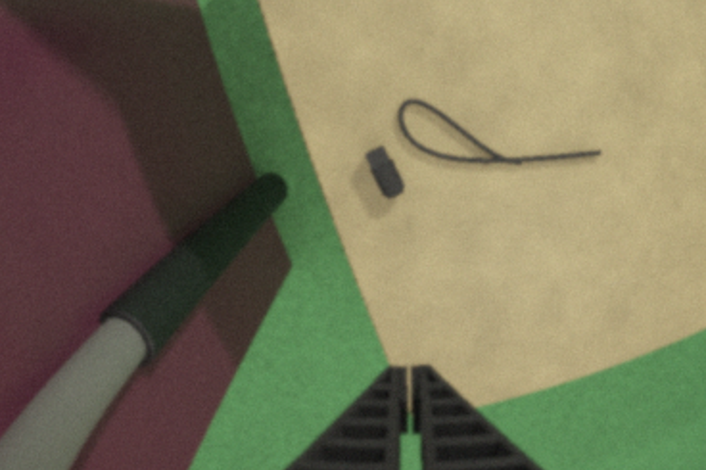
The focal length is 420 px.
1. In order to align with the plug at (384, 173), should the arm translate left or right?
Should be left.
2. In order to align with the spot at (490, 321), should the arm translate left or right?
Should be right.
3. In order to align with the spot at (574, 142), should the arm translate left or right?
Should be right.
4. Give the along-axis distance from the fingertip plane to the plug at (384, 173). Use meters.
Looks like 0.260 meters.
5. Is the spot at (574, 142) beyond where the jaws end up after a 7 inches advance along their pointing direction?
yes
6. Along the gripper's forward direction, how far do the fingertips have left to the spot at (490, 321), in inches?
It's 10.9 inches.
